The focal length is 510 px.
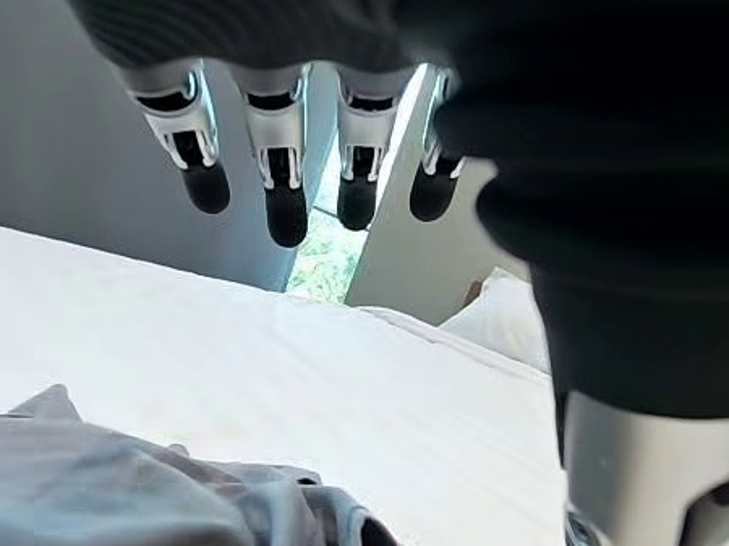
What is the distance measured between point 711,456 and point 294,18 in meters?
0.077

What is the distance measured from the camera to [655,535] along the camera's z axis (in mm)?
70

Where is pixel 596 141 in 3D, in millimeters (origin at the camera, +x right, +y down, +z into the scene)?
(22, -12, 50)

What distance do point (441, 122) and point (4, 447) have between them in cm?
13.5

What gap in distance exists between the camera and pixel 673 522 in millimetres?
68

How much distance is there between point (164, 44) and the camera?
0.078 meters

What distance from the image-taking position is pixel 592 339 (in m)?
0.063

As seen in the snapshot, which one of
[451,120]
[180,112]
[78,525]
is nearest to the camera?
[451,120]

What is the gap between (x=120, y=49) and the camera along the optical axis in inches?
3.15

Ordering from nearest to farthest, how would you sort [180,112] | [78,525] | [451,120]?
[451,120]
[78,525]
[180,112]

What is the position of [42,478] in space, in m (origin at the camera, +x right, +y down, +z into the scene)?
(-0.079, 0.050, 0.118)

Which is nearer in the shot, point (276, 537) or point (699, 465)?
point (699, 465)

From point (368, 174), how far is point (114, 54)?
0.351ft

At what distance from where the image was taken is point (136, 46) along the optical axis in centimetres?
7.9

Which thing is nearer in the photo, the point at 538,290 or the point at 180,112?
the point at 538,290

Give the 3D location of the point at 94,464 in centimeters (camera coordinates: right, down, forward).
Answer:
(-7.0, 5.0, 12.6)

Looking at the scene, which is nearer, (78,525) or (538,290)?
(538,290)

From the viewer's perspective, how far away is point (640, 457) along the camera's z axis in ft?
0.218

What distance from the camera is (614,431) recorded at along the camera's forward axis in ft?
0.221

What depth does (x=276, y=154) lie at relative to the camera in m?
0.171

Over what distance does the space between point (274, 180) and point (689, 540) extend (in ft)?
0.497

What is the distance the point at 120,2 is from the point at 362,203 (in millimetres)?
123
